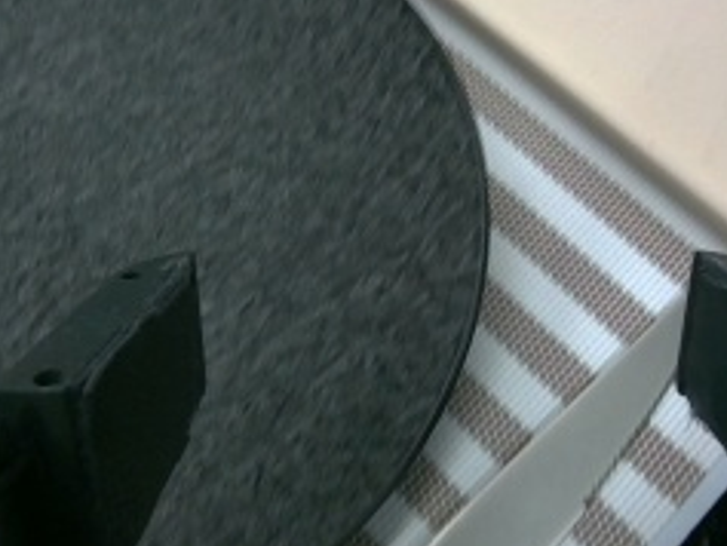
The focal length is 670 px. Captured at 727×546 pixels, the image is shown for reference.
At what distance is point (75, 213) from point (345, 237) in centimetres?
7.5

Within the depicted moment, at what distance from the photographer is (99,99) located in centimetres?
19.0

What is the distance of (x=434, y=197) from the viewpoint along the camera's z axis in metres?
0.17

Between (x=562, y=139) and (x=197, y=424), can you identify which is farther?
(x=562, y=139)

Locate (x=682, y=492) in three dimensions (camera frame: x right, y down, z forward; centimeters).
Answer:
(7.8, 5.4, 16.1)

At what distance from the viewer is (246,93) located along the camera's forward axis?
185 millimetres

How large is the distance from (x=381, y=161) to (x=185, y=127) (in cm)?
5.7

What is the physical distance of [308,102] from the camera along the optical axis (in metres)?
0.18

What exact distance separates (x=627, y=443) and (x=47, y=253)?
15.8 cm

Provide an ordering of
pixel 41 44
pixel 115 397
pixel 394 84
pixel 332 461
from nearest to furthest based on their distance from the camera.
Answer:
pixel 115 397 < pixel 332 461 < pixel 394 84 < pixel 41 44

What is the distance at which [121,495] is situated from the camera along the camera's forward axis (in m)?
0.07

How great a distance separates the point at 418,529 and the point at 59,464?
0.12m

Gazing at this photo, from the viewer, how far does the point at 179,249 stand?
17.7cm

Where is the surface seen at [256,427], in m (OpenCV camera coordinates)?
(-0.025, 0.036, 0.158)

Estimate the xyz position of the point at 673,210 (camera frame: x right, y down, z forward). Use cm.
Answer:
(8.6, -1.8, 18.1)

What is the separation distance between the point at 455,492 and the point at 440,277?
0.05 meters

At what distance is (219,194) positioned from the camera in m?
0.18

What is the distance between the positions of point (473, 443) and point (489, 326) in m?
0.03

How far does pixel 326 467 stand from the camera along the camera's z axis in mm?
150

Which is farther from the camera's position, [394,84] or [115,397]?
[394,84]

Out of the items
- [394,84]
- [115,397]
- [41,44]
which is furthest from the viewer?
[41,44]

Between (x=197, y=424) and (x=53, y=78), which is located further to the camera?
(x=53, y=78)

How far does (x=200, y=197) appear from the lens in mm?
180
